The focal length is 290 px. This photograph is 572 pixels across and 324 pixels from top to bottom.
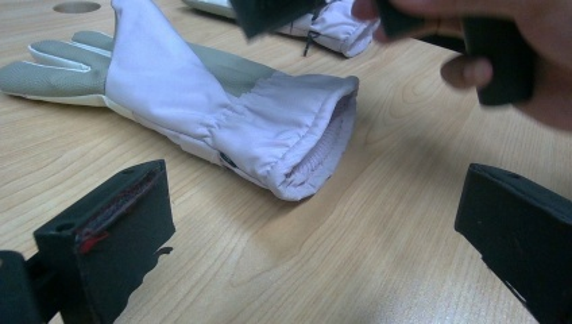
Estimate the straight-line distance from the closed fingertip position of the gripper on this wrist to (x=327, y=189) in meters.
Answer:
0.058

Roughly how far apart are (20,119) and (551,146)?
1.229 feet

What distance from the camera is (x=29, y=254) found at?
0.114 meters

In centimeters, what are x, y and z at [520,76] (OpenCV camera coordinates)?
(11.0, -4.0, 13.6)

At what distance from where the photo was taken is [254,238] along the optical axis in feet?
0.462

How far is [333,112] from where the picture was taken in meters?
0.176

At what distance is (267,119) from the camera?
161mm

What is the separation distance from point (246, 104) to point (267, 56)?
0.147 metres

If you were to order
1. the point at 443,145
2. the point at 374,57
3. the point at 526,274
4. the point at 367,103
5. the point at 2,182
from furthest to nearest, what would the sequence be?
the point at 374,57 > the point at 367,103 > the point at 443,145 > the point at 2,182 > the point at 526,274

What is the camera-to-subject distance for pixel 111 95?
0.179 meters

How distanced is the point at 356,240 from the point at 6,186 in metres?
0.181

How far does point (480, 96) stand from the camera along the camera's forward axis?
0.152 m

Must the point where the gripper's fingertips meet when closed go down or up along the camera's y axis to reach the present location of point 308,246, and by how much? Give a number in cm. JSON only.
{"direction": "down", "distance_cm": 3.3}

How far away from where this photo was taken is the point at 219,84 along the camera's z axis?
0.590ft

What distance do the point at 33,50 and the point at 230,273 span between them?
0.237 m

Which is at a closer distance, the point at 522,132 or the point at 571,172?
the point at 571,172

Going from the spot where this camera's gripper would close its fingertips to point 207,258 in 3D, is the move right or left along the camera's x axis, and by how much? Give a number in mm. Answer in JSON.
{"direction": "left", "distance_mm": 45}

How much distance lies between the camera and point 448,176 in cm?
18.6

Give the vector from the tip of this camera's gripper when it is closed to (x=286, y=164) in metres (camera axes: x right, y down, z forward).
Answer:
(-0.009, -0.007, 0.024)

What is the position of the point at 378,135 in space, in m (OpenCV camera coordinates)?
(0.067, -0.019, 0.212)

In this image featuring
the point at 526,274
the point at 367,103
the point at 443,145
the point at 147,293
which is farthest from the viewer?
the point at 367,103

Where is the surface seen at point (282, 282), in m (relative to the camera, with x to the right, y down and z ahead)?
(-0.002, 0.052, 0.125)

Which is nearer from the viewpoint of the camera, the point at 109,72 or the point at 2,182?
the point at 2,182

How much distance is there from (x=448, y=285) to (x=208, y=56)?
8.20 inches

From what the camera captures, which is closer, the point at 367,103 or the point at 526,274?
the point at 526,274

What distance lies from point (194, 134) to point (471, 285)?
15.4 cm

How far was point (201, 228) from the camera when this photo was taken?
142mm
